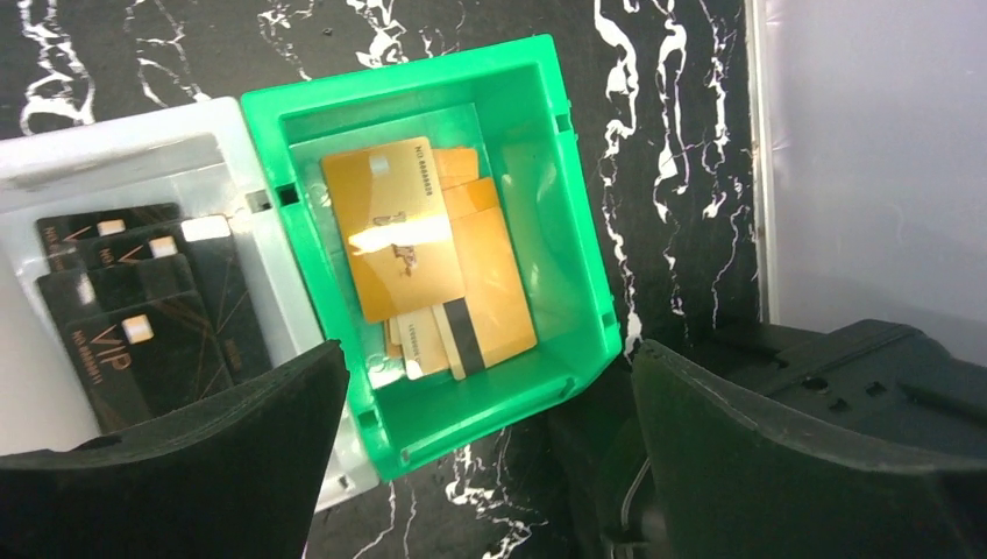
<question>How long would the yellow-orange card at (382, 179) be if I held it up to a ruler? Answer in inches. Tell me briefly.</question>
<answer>It measures roughly 3.3 inches.</answer>
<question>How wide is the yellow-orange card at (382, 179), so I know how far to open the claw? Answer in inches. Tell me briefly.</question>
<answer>Roughly 2.1 inches.</answer>
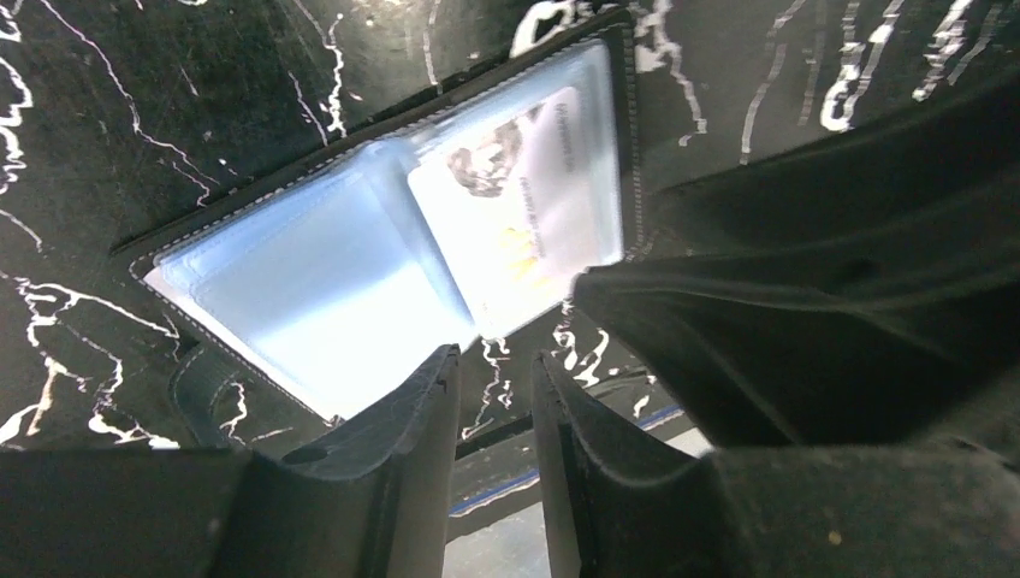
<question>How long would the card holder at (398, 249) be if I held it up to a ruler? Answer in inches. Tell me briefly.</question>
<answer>It measures roughly 6.2 inches.</answer>
